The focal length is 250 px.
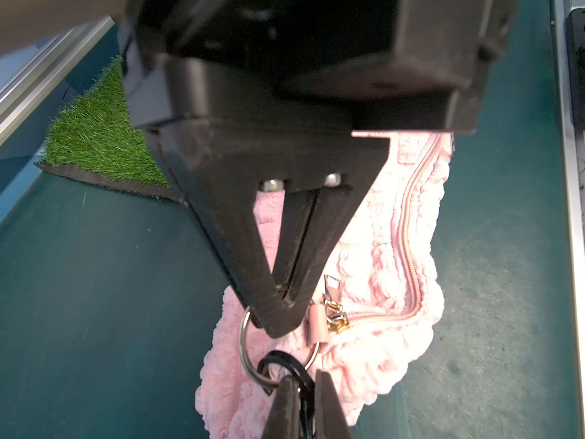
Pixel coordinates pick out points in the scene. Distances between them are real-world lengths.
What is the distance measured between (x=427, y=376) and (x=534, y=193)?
202 millimetres

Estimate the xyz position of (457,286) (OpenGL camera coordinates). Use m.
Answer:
(0.151, -0.058, -0.210)

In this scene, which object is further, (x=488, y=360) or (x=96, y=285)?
(x=96, y=285)

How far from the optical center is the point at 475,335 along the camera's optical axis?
191mm

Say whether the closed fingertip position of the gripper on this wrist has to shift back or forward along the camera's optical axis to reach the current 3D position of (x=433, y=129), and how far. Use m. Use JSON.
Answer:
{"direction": "back", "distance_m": 0.039}

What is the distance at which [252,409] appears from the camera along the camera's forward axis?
0.382 ft

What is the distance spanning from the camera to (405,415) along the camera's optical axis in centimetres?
17.8

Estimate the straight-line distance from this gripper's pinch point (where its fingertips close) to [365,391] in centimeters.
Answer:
4.0

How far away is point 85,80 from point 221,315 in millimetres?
433

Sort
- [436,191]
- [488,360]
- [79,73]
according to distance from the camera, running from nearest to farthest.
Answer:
[436,191]
[488,360]
[79,73]

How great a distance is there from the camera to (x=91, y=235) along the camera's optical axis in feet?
1.067

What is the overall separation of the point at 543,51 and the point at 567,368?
35.7 centimetres

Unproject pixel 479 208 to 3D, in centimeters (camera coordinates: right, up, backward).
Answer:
(19.0, 1.0, -23.6)

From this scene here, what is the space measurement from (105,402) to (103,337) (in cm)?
5.7

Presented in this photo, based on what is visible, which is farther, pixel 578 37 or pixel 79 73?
pixel 79 73

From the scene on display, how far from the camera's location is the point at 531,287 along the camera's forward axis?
0.197 meters

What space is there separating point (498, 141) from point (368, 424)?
0.300 m

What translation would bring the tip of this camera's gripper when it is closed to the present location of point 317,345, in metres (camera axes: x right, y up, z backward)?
(0.004, 0.001, -0.017)

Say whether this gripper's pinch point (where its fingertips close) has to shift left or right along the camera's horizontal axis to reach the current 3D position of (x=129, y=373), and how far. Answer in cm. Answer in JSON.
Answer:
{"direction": "left", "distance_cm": 16.2}

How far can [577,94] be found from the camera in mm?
261

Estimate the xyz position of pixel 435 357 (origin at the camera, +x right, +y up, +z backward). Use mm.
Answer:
(120, -108, -190)

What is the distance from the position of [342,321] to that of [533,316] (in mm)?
194

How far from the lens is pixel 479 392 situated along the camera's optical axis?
0.572 feet

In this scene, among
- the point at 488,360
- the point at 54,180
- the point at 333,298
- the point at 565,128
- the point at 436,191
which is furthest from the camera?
the point at 54,180

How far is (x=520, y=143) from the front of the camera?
10.11 inches

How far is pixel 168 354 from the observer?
0.239 metres

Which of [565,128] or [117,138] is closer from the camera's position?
[565,128]
